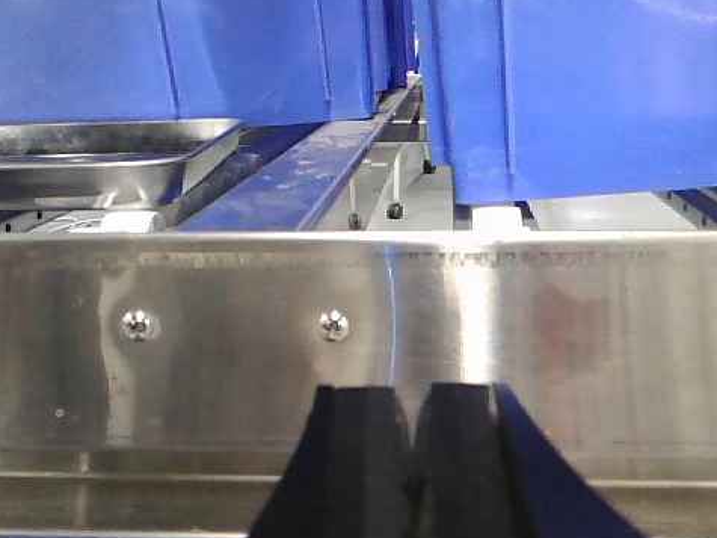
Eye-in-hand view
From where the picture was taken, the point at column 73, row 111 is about 20.5 inches away.
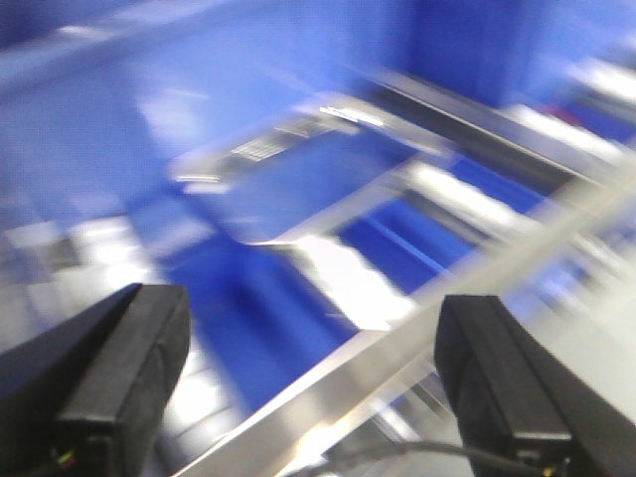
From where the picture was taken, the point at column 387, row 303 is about 14.5 inches away.
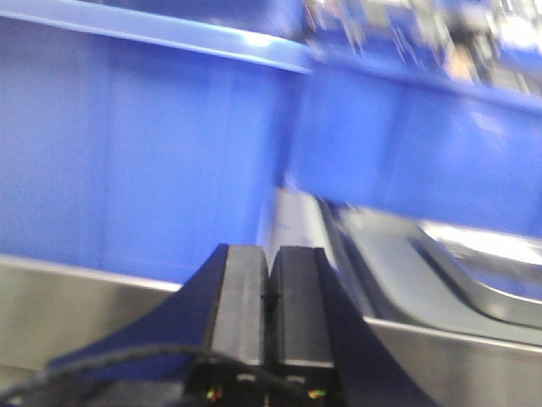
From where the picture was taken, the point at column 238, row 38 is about 8.4 inches away.
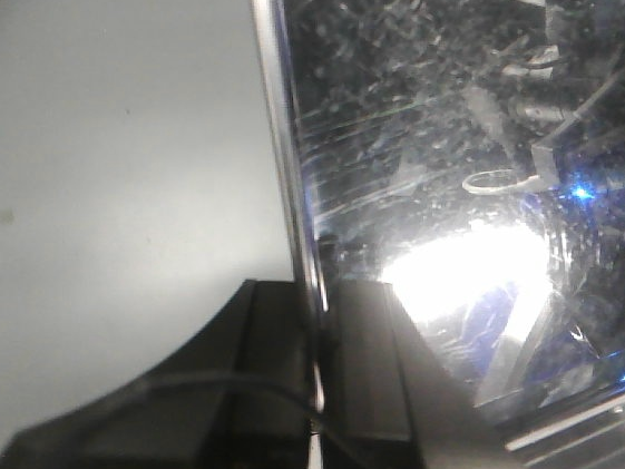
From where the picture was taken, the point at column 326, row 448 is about 3.4 inches away.
